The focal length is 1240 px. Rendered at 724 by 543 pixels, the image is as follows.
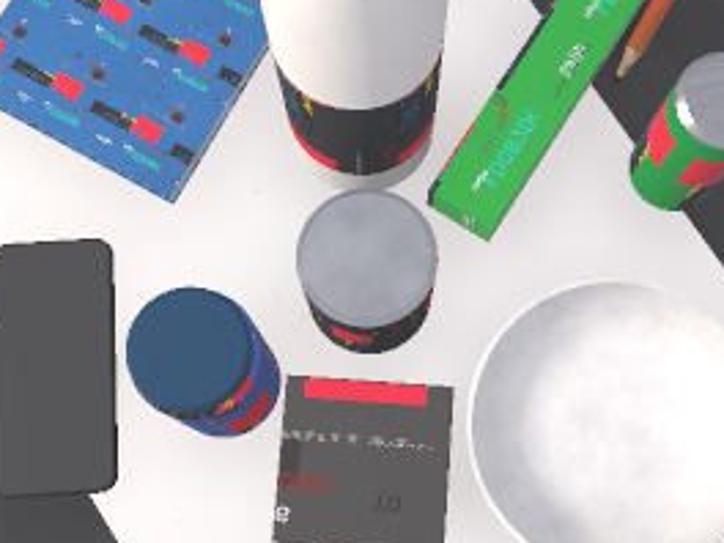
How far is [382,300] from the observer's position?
63.3 centimetres

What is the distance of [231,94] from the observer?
75.6 cm

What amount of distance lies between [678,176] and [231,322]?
0.876ft

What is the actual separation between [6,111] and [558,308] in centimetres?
36.0

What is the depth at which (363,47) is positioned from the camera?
53.1 cm

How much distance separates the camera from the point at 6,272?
0.745 metres

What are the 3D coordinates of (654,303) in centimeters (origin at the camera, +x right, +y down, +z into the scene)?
(16.9, 1.8, 71.1)

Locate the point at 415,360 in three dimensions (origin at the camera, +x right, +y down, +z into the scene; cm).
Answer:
(3.2, 5.3, 73.7)

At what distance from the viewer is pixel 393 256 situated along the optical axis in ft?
2.093

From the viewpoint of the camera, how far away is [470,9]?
78.2cm

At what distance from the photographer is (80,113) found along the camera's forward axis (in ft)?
2.479

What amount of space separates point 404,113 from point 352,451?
194mm

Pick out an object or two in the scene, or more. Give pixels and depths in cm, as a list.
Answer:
- can (703, 130): 62.4 cm
- bottle (355, 9): 51.5 cm
- phone (53, 368): 73.3 cm
- book (141, 6): 76.9 cm

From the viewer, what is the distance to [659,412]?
0.724 meters

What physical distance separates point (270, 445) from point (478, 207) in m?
0.186
